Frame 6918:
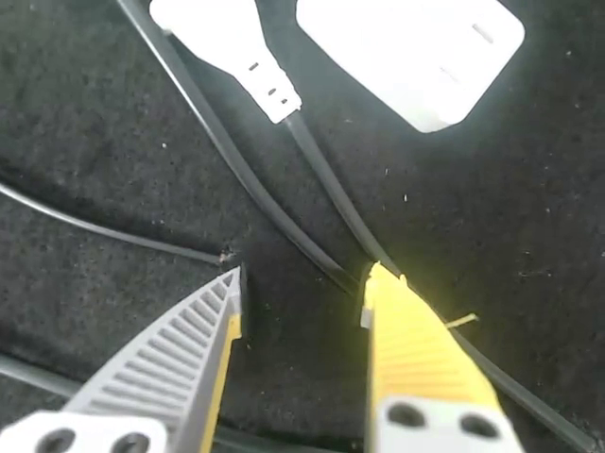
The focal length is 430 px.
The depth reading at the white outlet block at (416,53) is 10 cm.
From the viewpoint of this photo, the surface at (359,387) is 13 cm away.
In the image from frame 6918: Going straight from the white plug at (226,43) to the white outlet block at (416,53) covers 4 cm.
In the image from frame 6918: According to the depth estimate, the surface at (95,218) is 11 cm from the camera.
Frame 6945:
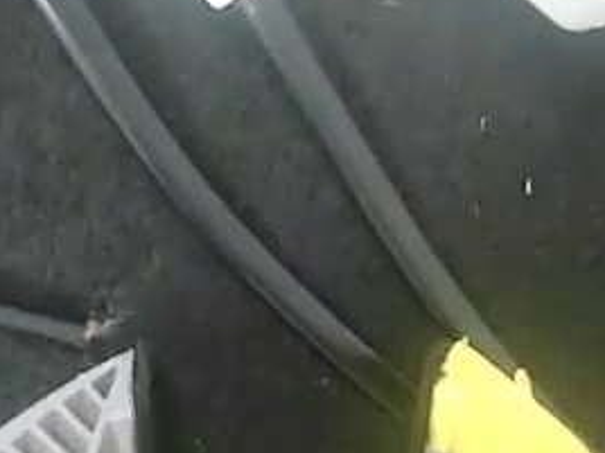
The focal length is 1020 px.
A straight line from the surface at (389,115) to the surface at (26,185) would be 4 cm long.
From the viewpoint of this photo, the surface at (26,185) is 11 cm away.
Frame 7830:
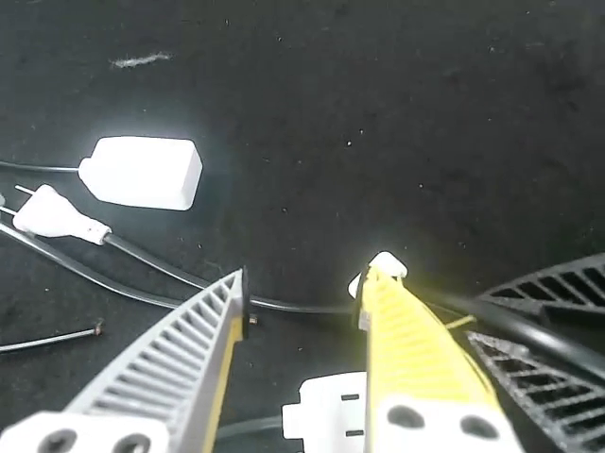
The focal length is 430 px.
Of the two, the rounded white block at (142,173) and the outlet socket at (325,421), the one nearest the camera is the outlet socket.
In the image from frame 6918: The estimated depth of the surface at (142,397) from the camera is 8 cm.
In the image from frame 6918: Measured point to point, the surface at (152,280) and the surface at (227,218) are 3 cm apart.
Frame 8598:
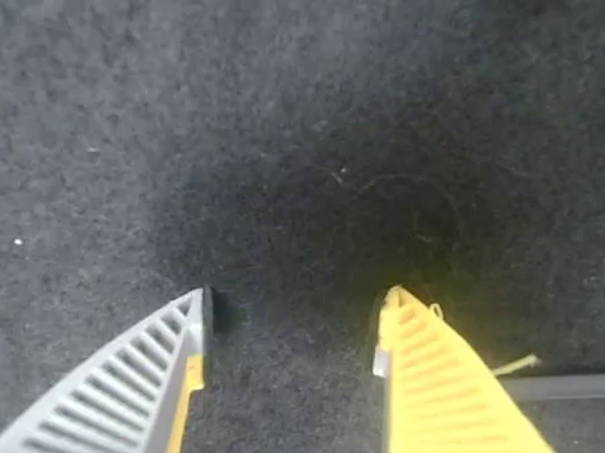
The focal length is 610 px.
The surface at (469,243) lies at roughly 15 cm from the camera.
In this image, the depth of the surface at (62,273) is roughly 15 cm.
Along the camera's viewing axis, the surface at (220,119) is 13 cm out.
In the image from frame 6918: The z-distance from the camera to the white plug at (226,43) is 10 cm.
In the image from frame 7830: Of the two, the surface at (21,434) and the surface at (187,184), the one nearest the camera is the surface at (21,434).
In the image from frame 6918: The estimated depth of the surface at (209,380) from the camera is 9 cm.
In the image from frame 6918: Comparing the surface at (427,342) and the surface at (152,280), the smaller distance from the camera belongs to the surface at (427,342).
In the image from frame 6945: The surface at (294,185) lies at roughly 12 cm from the camera.
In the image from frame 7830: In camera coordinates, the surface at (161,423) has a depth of 7 cm.
